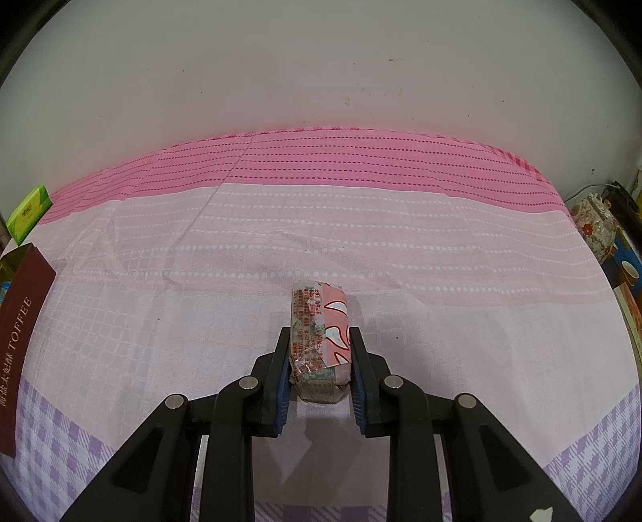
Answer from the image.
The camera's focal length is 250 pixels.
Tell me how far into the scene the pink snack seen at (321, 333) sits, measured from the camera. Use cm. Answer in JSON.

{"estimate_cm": 9.6}

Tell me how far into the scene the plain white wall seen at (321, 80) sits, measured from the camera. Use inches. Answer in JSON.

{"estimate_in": 10.1}

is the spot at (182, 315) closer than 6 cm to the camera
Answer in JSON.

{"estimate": false}

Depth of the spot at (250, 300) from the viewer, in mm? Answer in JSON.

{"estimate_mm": 140}

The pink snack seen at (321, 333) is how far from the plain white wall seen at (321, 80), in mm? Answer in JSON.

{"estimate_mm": 324}

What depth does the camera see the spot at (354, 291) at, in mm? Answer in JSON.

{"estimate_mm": 144}

